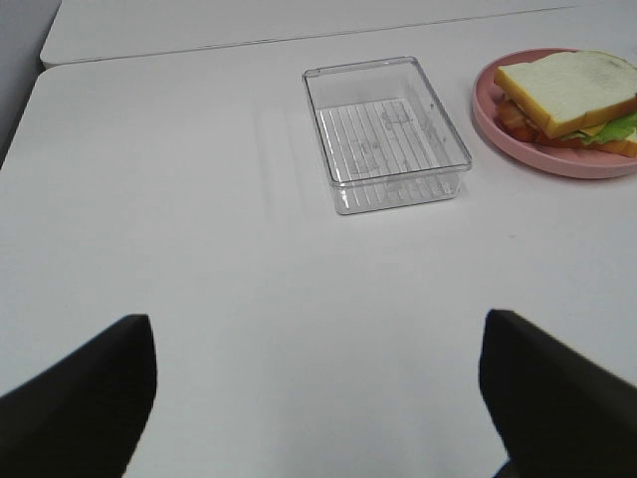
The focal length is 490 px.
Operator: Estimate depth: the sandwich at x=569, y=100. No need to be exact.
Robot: 487 millimeters.
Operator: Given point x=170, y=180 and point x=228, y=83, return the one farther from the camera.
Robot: Point x=228, y=83.
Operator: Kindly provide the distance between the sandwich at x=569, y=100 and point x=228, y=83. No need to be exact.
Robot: 396 millimeters.
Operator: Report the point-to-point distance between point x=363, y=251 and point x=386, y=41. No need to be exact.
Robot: 367 millimeters.
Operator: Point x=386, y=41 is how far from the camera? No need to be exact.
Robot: 685 millimeters.
